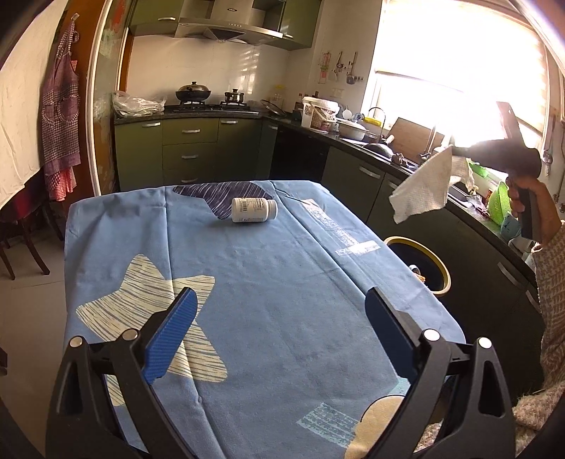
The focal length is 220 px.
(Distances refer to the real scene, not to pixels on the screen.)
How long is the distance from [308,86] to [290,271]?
2.143 meters

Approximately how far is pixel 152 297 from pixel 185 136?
5.397 ft

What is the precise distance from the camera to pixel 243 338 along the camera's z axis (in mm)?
228

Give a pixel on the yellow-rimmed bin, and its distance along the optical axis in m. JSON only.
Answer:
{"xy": [418, 247], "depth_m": 0.571}

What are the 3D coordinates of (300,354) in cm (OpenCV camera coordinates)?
(2.3, 14.2, 22.1)

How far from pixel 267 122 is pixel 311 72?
799mm

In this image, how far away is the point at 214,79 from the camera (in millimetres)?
1739

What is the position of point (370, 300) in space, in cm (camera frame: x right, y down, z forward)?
(4.5, 3.5, 9.9)

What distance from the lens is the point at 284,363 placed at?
209 millimetres

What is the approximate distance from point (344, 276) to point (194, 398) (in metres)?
0.282

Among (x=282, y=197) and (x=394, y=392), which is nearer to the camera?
(x=394, y=392)

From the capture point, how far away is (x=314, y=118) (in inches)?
49.27

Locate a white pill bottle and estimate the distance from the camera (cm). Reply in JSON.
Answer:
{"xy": [254, 210], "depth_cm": 40.1}

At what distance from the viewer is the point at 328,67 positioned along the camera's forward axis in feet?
5.318

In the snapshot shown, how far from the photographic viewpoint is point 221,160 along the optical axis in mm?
1812

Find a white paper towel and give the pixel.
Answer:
[422,187]

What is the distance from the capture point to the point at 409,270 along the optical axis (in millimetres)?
381

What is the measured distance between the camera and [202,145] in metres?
1.635

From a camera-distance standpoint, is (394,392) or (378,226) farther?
(378,226)
